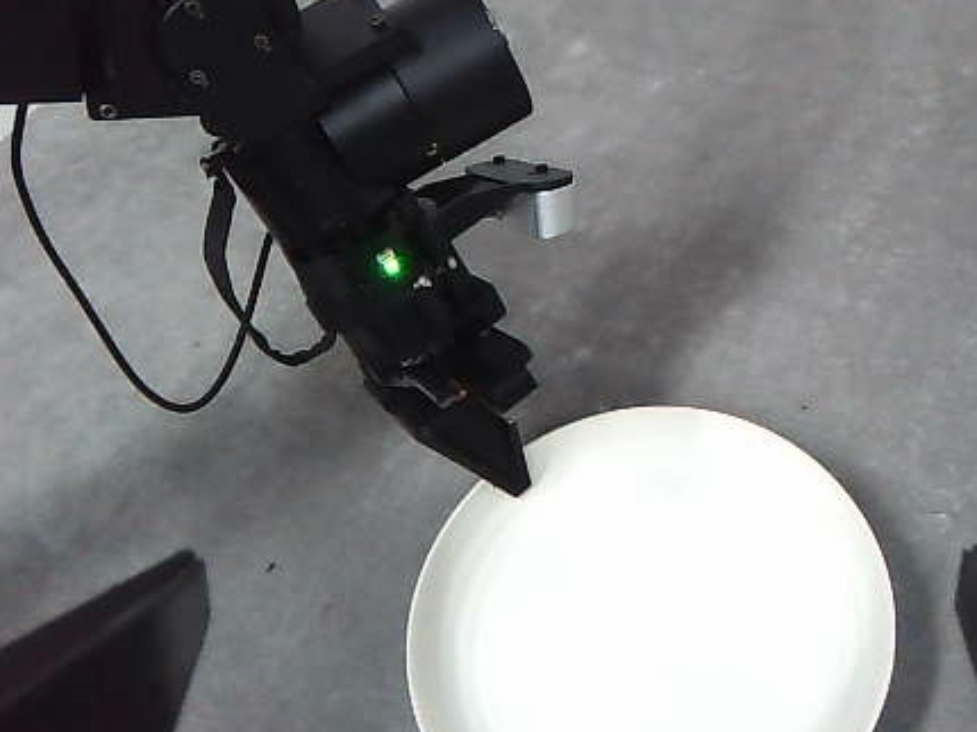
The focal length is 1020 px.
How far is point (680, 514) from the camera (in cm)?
47.9
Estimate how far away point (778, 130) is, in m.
0.637
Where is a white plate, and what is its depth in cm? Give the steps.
Position in the image: (650, 639)
Edge pixels: (407, 641), (894, 641)
Size in pixels = 894 - 407 = 487 px
True size ≈ 20.4 cm
Depth = focal length × true size / size in pixels = 1020 × 20.4 / 487 = 42.7 cm
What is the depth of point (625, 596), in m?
0.460
